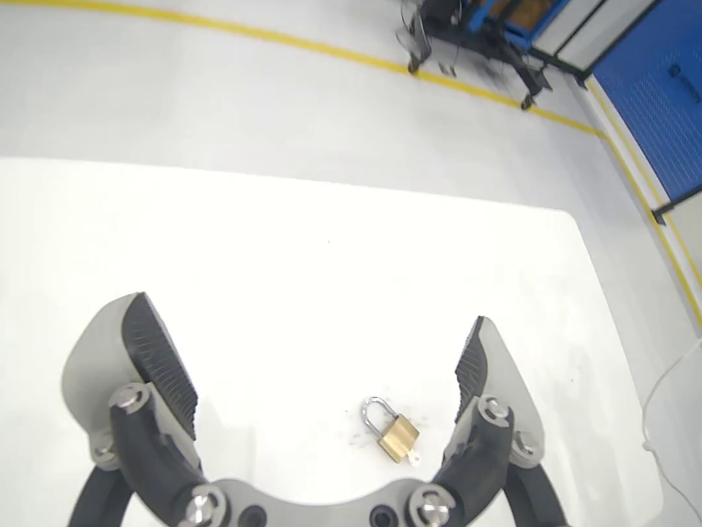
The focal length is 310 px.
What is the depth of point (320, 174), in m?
1.396
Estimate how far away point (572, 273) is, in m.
0.577
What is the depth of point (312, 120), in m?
1.486
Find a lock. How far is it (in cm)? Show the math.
Location: (397, 440)
Edge pixels: (364, 400), (419, 461)
Span in pixels = √((419 − 364)² + (461 − 400)²) = 82 px
Real span ≈ 10.0 cm
Distance from the camera = focal length × real span / span in pixels = 310 × 10.0 / 82 = 37.8 cm
